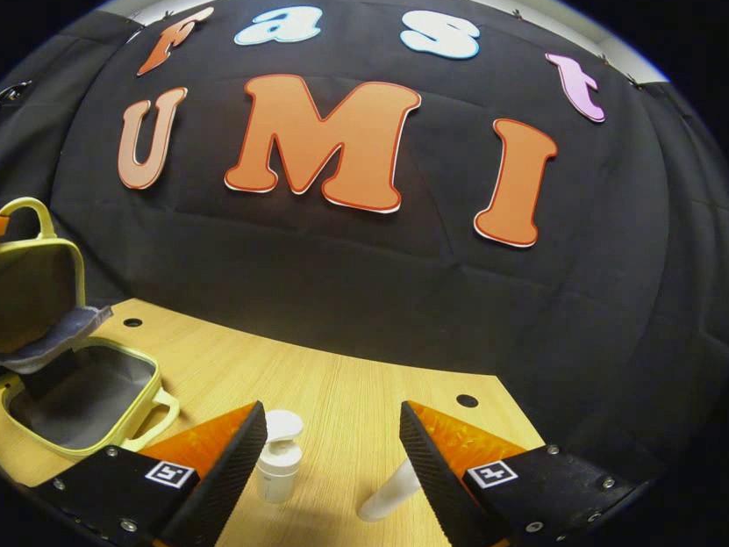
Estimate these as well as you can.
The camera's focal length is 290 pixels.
In this image, the depth of the spot at pixel (x=358, y=477) is roughly 290 mm.
The estimated distance from the spot at pixel (x=461, y=154) to the spot at pixel (x=112, y=332) is 904 mm.
The spot at pixel (x=304, y=104) and the spot at pixel (x=358, y=477) are 748 mm apart.
From where the picture was taken, the spot at pixel (x=543, y=421) is about 629 mm away.
From where the picture was taken, the spot at pixel (x=112, y=332) is about 459 mm away.
The depth of the spot at pixel (x=503, y=189) is 490 mm.
The distance from the camera to the spot at pixel (x=304, y=104) is 472 mm.
